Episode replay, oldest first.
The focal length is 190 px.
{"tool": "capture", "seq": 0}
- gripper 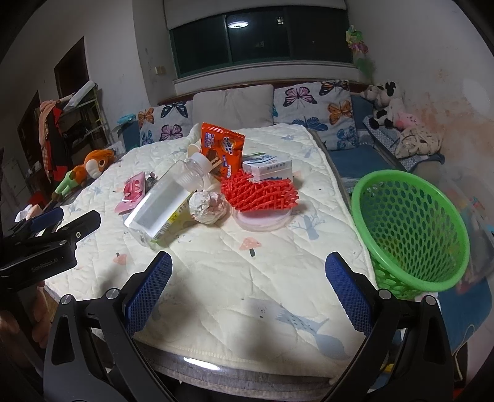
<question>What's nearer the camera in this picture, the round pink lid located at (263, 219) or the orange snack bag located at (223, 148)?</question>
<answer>round pink lid</answer>
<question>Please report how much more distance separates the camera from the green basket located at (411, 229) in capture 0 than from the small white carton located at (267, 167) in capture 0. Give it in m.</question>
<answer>0.051</answer>
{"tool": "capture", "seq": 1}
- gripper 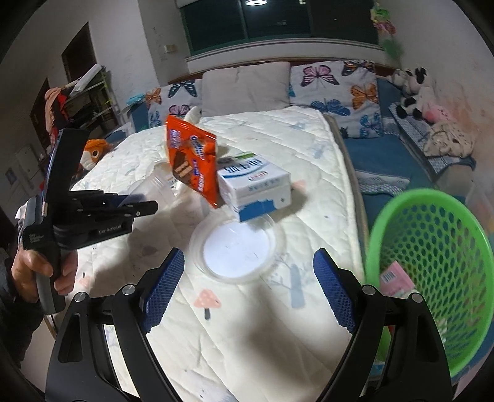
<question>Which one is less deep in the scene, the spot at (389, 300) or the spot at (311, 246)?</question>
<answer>spot at (389, 300)</answer>
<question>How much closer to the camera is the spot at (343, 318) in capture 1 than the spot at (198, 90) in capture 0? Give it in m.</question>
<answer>1.744</answer>
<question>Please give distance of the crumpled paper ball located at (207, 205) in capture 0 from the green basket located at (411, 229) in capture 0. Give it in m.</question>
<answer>0.459</answer>
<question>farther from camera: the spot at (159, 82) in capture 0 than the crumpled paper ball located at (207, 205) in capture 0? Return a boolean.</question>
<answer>True</answer>
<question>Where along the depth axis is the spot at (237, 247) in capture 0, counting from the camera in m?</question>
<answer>0.245</answer>
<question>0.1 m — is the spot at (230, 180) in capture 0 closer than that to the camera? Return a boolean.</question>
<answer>False</answer>
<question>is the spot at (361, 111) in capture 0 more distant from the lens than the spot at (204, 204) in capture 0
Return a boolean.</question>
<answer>True</answer>
